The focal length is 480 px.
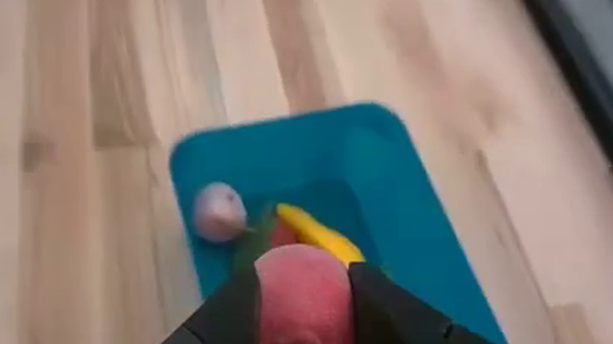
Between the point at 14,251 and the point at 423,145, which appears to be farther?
the point at 423,145

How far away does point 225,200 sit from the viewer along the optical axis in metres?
0.267

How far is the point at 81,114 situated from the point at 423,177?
0.714ft

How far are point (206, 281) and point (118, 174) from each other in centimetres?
8.9

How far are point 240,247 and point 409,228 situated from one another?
9.4 centimetres

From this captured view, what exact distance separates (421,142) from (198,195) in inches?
6.70

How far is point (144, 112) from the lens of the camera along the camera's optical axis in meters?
0.315

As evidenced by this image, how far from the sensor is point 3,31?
32.3 cm

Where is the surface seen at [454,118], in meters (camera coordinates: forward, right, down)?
(0.370, 0.108, -0.039)

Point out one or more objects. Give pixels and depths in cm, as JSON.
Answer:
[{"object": "pink round fruit", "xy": [302, 318], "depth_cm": 8.9}]

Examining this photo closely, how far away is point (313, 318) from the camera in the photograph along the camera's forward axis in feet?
0.294

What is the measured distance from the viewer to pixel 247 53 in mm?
359

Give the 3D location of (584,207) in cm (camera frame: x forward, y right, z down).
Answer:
(35.4, 19.3, 2.5)

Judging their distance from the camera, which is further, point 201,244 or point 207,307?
point 201,244

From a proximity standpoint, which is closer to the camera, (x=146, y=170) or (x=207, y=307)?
(x=207, y=307)

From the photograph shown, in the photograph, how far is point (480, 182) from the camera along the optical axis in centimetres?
34.6

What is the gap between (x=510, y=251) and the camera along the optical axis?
0.323 meters

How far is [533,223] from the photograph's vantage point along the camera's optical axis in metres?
0.338
